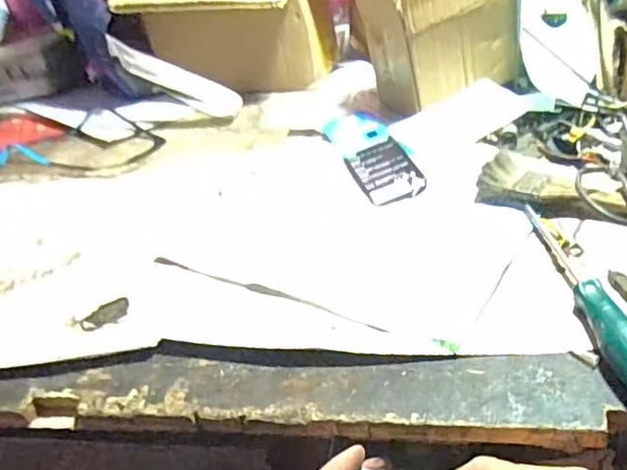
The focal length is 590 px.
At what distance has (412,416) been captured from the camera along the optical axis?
0.344 meters

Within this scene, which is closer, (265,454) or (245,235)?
(265,454)

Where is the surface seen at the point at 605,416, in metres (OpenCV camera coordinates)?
(0.166, 0.104, 0.313)

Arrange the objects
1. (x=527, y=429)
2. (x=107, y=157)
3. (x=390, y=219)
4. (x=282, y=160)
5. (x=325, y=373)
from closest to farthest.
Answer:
1. (x=527, y=429)
2. (x=325, y=373)
3. (x=390, y=219)
4. (x=282, y=160)
5. (x=107, y=157)

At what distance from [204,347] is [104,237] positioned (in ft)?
0.664

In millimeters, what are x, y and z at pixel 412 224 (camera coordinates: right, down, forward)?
(86, -9, 500)

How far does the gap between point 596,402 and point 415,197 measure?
25.8 cm

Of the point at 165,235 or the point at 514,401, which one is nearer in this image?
the point at 514,401

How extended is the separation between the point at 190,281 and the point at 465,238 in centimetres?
22.3

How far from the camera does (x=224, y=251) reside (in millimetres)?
521

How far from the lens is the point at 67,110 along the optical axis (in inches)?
31.67

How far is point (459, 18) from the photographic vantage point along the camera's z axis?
1.933 feet

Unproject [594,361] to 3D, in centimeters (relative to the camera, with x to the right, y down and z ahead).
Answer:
(17.5, 7.9, 34.3)

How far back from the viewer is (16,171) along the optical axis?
0.737 metres

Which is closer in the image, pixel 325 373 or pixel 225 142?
pixel 325 373

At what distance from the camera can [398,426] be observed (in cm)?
34.4

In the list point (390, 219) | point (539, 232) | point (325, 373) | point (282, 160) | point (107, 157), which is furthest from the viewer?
point (107, 157)

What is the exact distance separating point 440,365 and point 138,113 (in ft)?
1.740

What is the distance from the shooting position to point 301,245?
504 mm

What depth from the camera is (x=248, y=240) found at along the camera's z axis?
0.528 m

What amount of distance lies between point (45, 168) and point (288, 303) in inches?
16.03

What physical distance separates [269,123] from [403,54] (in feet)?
0.615

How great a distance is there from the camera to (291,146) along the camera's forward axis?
2.165 ft
